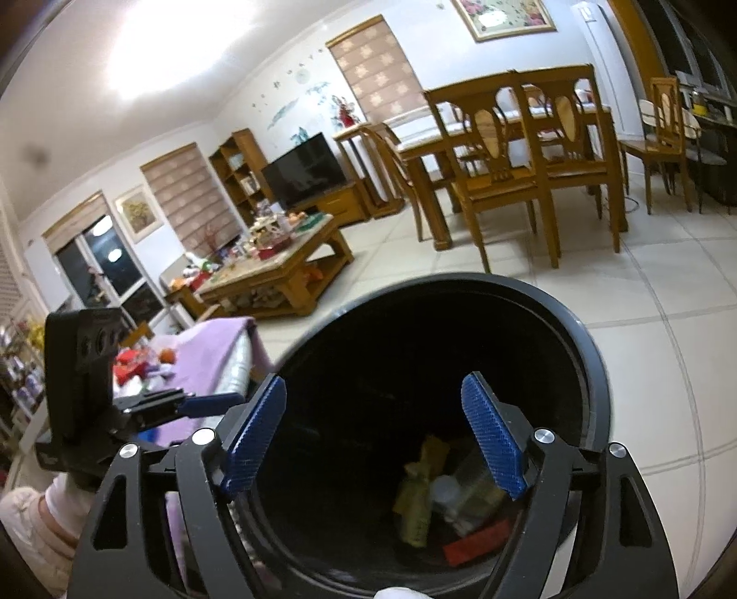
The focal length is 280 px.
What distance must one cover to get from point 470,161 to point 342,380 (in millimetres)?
2541

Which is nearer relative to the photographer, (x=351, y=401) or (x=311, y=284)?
(x=351, y=401)

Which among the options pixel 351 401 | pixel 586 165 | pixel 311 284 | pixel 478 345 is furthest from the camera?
pixel 311 284

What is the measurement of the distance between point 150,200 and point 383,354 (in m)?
4.371

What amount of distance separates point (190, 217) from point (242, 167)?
3.634 feet

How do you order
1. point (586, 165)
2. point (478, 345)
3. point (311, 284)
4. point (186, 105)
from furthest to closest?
1. point (186, 105)
2. point (311, 284)
3. point (586, 165)
4. point (478, 345)

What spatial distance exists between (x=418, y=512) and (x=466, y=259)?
5.315 feet

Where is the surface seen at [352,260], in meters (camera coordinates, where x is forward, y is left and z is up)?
(2.479, 0.156, 0.437)

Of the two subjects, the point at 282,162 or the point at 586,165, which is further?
the point at 282,162

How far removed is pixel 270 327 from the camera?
2.119 m

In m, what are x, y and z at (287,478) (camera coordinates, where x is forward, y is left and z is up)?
(0.235, 0.080, -0.164)

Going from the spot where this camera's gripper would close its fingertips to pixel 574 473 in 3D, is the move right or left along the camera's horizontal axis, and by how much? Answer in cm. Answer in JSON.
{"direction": "right", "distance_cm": 6.0}

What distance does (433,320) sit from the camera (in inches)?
11.66

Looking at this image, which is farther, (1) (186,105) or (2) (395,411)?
(1) (186,105)

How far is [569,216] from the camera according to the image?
159.5 cm

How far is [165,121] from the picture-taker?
262.5 cm

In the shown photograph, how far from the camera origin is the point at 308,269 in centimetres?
214.5

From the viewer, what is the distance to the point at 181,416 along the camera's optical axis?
0.661 feet

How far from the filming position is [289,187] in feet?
11.679

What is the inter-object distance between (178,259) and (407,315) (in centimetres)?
403.3

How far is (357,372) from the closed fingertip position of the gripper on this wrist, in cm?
19.6

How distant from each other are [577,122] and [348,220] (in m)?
2.825

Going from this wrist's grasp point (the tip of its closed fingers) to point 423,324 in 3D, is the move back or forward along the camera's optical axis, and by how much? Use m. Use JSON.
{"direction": "forward", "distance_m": 0.174}

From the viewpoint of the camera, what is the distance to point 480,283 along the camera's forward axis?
9.65 inches

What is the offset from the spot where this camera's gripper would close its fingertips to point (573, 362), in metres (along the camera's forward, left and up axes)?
(0.028, -0.138, 0.001)

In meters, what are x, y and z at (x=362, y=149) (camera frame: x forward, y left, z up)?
(3.073, 0.093, 1.940)

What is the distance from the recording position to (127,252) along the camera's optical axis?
273.5 centimetres
